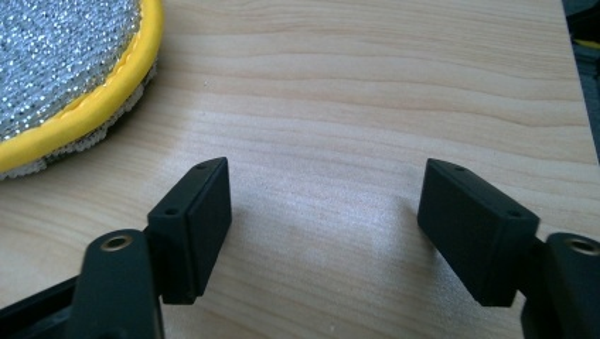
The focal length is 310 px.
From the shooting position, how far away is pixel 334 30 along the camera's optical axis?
15.3 cm

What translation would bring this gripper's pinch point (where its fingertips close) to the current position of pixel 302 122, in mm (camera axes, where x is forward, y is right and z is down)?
(16, -8, -26)

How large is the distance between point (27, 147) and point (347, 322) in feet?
0.374

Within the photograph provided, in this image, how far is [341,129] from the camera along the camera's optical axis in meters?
0.127

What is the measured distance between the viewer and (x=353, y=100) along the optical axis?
133 mm

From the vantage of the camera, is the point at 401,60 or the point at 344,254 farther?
the point at 401,60

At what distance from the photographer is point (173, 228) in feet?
0.207

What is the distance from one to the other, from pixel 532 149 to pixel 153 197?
14.8cm

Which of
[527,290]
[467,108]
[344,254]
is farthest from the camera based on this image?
[467,108]

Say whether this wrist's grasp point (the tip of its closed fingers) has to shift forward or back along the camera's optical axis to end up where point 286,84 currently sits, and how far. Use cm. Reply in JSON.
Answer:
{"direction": "forward", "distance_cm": 2.5}

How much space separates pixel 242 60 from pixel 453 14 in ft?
0.365

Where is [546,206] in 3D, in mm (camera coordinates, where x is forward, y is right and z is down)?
(111, 90, 14)

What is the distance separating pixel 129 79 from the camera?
11.2 centimetres

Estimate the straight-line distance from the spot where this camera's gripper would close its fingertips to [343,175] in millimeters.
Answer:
10

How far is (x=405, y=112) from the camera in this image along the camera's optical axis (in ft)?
0.429

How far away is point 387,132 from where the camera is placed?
0.126 metres

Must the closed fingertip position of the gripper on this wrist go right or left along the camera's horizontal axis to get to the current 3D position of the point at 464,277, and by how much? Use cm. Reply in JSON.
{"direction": "right", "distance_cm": 3.1}

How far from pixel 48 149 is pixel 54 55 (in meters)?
0.034

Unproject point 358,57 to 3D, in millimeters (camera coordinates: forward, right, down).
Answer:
(145, 28, -53)

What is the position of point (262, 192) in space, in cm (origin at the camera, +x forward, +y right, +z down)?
(11.4, -1.4, 0.9)

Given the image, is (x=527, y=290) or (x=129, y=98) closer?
(x=527, y=290)

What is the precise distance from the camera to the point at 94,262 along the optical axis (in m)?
0.056

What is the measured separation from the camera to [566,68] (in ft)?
0.463

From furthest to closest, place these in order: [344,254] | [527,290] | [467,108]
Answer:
[467,108] → [344,254] → [527,290]

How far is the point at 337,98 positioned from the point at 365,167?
35 millimetres

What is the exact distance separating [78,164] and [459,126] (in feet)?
0.506

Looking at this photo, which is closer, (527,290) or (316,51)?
(527,290)
